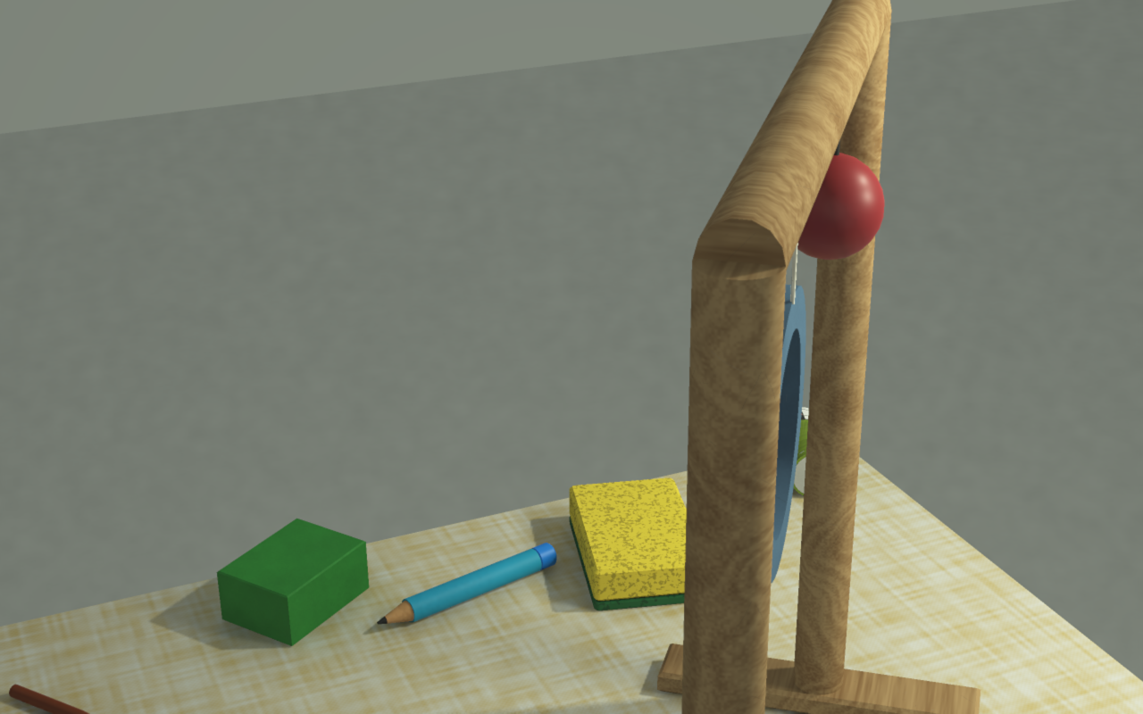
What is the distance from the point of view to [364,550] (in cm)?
93.6

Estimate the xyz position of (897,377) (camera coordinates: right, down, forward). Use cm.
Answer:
(65.9, 4.1, 336.8)

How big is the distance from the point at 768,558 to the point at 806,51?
21.5 centimetres

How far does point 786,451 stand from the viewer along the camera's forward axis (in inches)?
24.87

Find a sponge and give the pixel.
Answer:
(630,542)

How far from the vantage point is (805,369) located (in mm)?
3402

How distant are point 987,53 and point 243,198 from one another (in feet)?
8.73

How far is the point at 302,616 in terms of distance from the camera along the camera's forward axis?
899 mm

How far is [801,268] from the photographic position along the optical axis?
390.4 centimetres

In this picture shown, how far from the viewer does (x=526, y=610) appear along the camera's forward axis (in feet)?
3.04

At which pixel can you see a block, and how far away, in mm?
(293, 581), 897 mm

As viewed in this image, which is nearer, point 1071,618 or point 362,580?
point 362,580

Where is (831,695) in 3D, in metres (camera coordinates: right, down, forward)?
(0.130, 0.169, 0.834)

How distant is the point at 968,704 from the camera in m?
0.83

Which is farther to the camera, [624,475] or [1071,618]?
[624,475]

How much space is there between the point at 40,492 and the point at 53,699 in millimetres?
2235

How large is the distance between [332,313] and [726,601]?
3268mm

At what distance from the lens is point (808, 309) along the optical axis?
3684 mm
